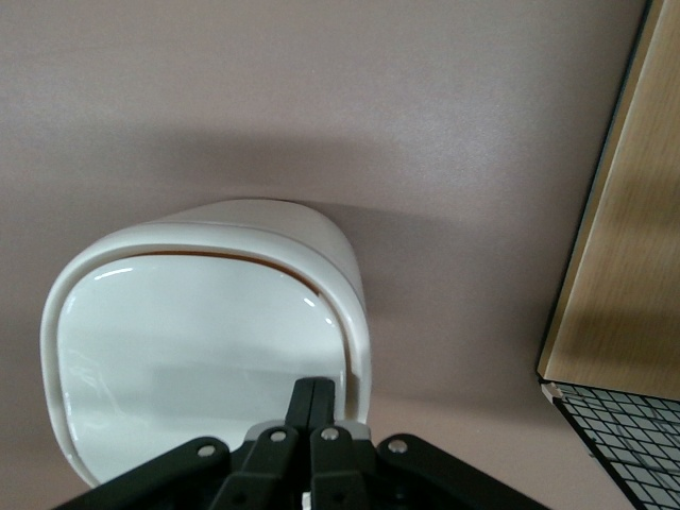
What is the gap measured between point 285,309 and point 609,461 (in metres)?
0.202

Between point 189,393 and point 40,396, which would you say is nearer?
point 189,393

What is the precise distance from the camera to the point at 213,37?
248 millimetres

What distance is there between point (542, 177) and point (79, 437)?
11.23 inches

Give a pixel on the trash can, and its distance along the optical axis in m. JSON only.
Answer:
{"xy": [202, 352], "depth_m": 0.157}

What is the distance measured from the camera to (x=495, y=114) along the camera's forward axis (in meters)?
0.254

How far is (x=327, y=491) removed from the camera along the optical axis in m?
0.080

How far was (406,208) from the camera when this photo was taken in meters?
0.272

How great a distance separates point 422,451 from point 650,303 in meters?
0.243

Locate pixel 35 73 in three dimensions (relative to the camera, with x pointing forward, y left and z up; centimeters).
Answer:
(25.7, 19.6, 11.6)

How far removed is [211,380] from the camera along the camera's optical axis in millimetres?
160

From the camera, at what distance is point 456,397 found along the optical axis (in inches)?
12.12

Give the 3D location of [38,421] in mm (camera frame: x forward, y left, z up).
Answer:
(327, 247, -134)

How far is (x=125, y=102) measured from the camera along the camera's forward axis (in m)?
0.260

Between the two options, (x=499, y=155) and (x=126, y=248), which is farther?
(x=499, y=155)

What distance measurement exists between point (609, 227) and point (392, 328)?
153mm

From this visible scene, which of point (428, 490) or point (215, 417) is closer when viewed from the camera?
point (428, 490)

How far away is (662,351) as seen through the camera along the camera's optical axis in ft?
0.900
